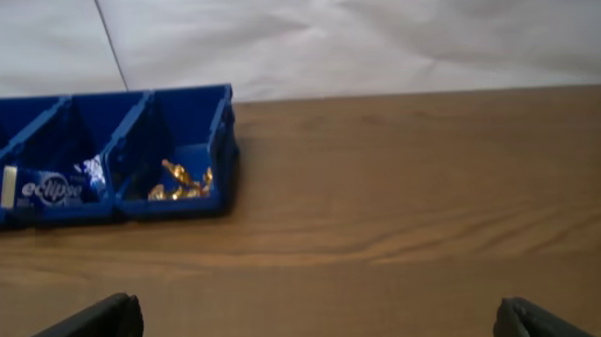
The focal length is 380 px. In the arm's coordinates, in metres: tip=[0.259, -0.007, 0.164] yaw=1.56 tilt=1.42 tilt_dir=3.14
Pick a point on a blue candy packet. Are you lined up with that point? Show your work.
Blue candy packet: pixel (54, 187)
Spot straight below the gripper: below the picture
Offset right in the picture ~ -0.273 m
Offset up in the picture ~ 0.227 m
Picture right, in the arm's axes = (cos(yaw), sin(yaw)) = (cos(1.56), sin(1.56)) = (0.011, 1.000)
Picture up, in the arm's axes = (-sin(yaw), cos(yaw)) = (-1.000, 0.011)
Move = offset right * picture right + offset up * picture up = -0.273 * (0.011, 1.000) + 0.227 * (-1.000, 0.011) = (-0.230, -0.271) m
New position = tip + move = (0.259, -0.007) + (-0.230, -0.271) = (0.029, -0.278) m
Distance to move = sqrt((-0.230)**2 + (-0.271)**2) = 0.355 m
Lined up (within 0.02 m)? 0.355 >= 0.02, so no
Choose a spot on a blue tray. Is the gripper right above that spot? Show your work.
Blue tray: pixel (174, 93)
Spot straight below the gripper: below the picture
Offset right in the picture ~ -0.189 m
Offset up in the picture ~ 0.365 m
Picture right, in the arm's axes = (cos(yaw), sin(yaw)) = (cos(1.56), sin(1.56)) = (0.011, 1.000)
Picture up, in the arm's axes = (-sin(yaw), cos(yaw)) = (-1.000, 0.011)
Move = offset right * picture right + offset up * picture up = -0.189 * (0.011, 1.000) + 0.365 * (-1.000, 0.011) = (-0.367, -0.185) m
New position = tip + move = (0.259, -0.007) + (-0.367, -0.185) = (-0.108, -0.192) m
Distance to move = sqrt((-0.367)**2 + (-0.185)**2) = 0.411 m
Lined up (within 0.02 m)? 0.411 >= 0.02, so no
